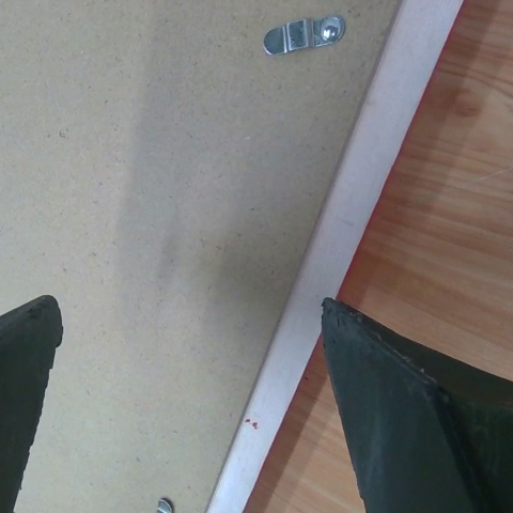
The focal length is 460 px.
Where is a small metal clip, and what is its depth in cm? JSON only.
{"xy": [307, 32], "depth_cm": 14.2}
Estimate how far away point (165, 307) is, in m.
0.197
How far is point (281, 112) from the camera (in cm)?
15.3
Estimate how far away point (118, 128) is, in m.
0.185
